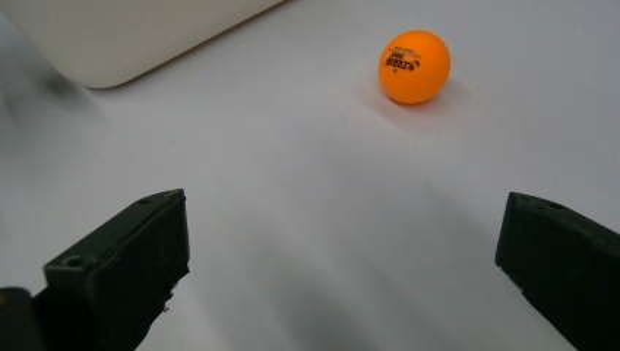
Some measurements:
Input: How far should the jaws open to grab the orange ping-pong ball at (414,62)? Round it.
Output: 4 cm
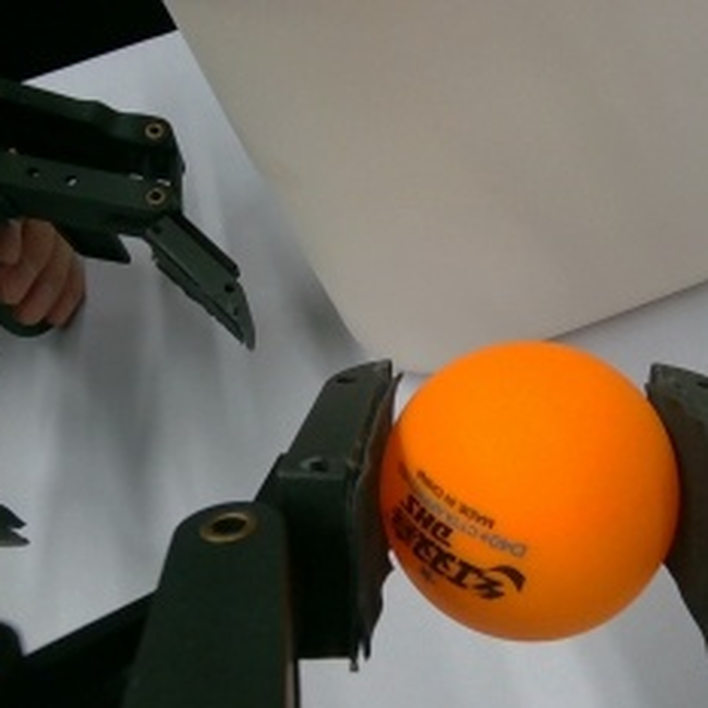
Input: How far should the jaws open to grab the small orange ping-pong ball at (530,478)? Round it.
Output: 3 cm
